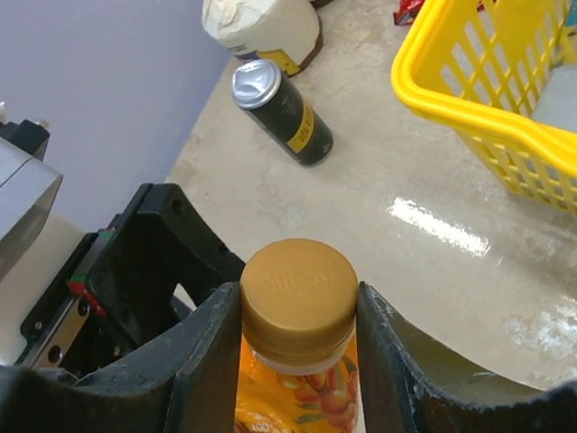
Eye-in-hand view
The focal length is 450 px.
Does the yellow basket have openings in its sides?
Yes, it does.

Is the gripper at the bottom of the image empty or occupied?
Occupied, holding an object

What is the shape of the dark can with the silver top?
The can is cylindrical.

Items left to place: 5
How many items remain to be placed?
5 items

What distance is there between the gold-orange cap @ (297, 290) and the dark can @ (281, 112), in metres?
0.343

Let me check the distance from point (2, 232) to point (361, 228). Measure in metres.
0.422

